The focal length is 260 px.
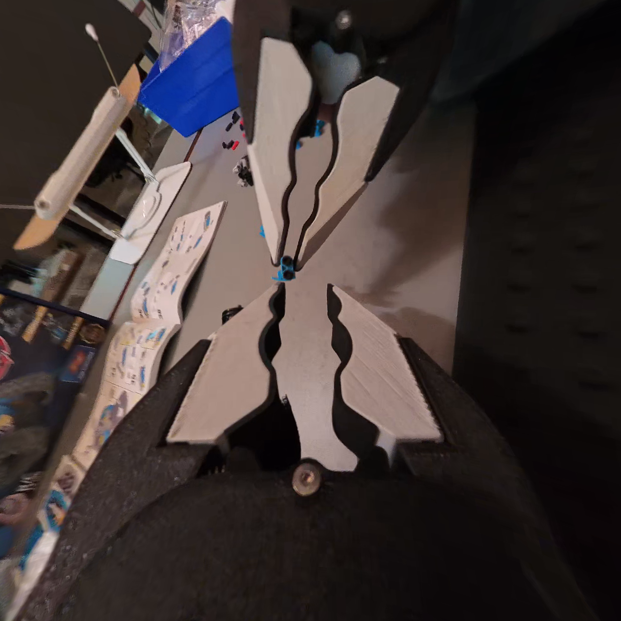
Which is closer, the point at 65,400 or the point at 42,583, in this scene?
the point at 42,583

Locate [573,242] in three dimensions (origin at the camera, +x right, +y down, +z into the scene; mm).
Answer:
(126, -33, 124)

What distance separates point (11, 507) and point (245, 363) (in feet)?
1.668

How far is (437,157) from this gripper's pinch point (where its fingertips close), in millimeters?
158

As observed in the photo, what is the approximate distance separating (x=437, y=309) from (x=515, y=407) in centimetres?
6.8

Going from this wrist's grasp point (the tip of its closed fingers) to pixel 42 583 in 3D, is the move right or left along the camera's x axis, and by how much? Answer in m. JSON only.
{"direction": "left", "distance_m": 0.043}

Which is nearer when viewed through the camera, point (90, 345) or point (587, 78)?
point (587, 78)

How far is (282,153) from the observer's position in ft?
0.428

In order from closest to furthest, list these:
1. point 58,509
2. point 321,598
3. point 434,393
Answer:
point 321,598 < point 434,393 < point 58,509

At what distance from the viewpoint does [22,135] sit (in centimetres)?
33.8

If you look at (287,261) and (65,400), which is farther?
(65,400)

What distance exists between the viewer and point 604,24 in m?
0.155

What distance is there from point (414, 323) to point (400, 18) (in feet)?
0.479

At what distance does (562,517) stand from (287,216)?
176 mm

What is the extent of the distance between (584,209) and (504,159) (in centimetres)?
5.5

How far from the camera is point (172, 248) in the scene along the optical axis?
402mm

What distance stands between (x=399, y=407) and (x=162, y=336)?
30.8 cm

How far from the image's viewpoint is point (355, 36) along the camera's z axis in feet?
0.369

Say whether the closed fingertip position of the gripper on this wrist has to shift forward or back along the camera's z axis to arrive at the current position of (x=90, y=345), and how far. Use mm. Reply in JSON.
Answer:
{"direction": "forward", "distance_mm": 251}

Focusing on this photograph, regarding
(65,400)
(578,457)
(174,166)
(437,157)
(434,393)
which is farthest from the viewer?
(174,166)

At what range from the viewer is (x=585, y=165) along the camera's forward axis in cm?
13.3

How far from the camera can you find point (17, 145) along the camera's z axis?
0.337 meters

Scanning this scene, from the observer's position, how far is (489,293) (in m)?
0.137

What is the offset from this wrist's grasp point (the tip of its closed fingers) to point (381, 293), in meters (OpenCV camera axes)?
(0.052, 0.002, 0.038)

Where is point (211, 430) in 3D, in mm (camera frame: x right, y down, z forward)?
(-24, 30, 64)

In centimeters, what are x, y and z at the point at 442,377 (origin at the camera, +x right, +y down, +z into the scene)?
(4.0, 2.0, 7.9)

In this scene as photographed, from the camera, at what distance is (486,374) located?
0.125m
